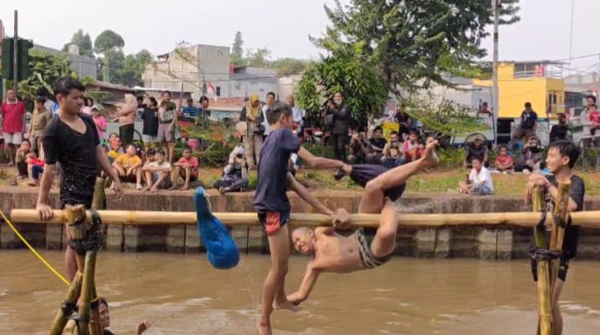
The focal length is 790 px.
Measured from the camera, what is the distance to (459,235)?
13.4 m

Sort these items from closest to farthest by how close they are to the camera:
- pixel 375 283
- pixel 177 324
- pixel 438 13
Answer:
1. pixel 177 324
2. pixel 375 283
3. pixel 438 13

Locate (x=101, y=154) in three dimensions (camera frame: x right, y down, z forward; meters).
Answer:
(-1.73, -0.11, 6.88)

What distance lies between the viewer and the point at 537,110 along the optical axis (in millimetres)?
47906

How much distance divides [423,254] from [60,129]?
26.9 ft

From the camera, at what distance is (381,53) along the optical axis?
27.3m

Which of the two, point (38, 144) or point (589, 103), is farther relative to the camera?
point (589, 103)

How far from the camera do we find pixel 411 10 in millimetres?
29641

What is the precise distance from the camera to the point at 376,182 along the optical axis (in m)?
6.43

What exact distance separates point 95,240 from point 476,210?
8.35 m

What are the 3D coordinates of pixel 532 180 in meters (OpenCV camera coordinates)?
(1.86, 0.11, 6.31)

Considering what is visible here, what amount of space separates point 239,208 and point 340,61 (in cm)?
591

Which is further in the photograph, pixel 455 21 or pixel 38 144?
pixel 455 21

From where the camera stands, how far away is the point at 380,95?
18.5 metres

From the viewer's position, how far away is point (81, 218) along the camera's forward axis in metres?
6.29

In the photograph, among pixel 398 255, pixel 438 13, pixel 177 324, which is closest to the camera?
pixel 177 324

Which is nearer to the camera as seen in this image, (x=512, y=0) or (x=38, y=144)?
(x=38, y=144)

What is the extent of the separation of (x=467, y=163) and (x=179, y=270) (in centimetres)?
744

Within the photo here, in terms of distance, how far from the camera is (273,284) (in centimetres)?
661

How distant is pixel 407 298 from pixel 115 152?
290 inches

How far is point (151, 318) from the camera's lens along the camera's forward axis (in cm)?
891

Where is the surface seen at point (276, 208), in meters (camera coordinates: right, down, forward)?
(-0.19, 0.33, 6.35)

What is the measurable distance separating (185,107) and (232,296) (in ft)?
34.6
